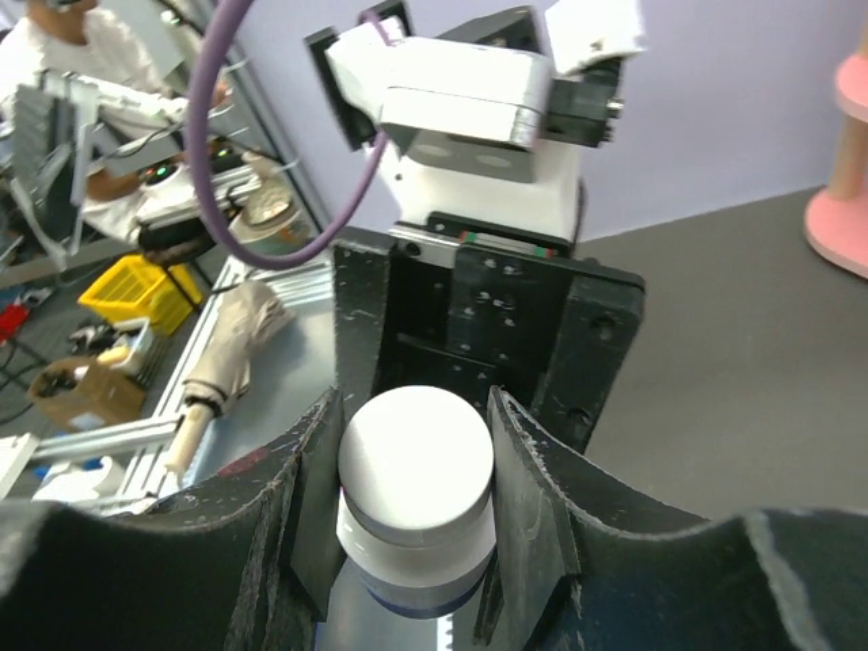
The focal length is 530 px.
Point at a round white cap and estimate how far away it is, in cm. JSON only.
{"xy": [417, 450], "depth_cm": 13.2}
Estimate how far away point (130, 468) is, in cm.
73.1
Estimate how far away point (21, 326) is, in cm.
296.6
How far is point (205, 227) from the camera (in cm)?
135.2
